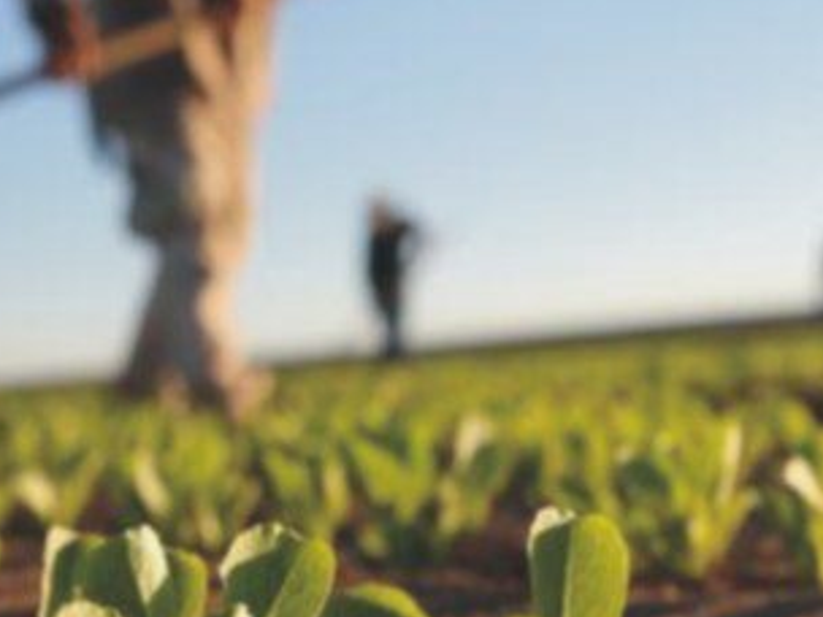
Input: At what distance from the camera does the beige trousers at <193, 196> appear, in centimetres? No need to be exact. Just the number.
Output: 321
